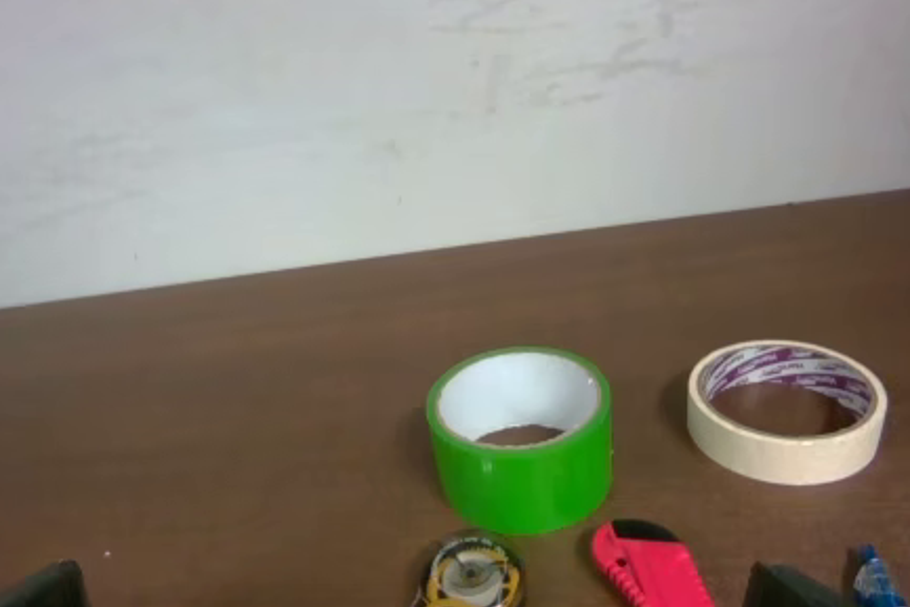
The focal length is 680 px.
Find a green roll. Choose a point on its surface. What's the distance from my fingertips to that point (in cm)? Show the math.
Where the fingertips would meet: pixel (421, 597), depth ≈ 9.5 cm
Green roll: pixel (528, 391), depth ≈ 37.8 cm
Ahead = object depth - fingertip depth = 37.8 - 9.5 = 28.3 cm
Right of the fingertips ≈ 5.9 cm
Down from the fingertips ≈ -1.0 cm
Distance = √(ahead² + right² + down²) = √(28.3² + 5.9² + (-1.0)²) = 28.9 cm
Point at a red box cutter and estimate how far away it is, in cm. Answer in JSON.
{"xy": [642, 555], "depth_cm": 28.4}
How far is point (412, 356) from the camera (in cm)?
47.9
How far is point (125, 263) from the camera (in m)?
0.658
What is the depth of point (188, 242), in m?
0.643
